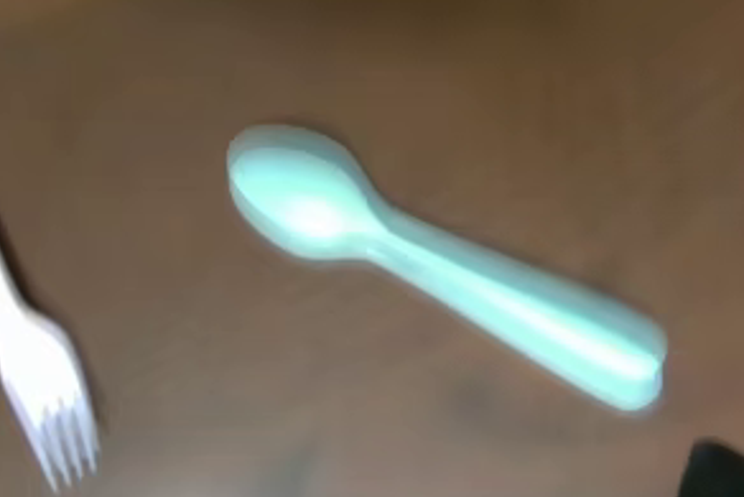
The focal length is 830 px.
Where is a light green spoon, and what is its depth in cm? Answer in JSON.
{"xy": [312, 202], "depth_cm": 28.6}
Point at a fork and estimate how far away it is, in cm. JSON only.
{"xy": [39, 368], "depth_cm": 29.0}
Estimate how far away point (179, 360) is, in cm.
29.0
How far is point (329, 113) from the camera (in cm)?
29.0
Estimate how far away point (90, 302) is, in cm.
29.4
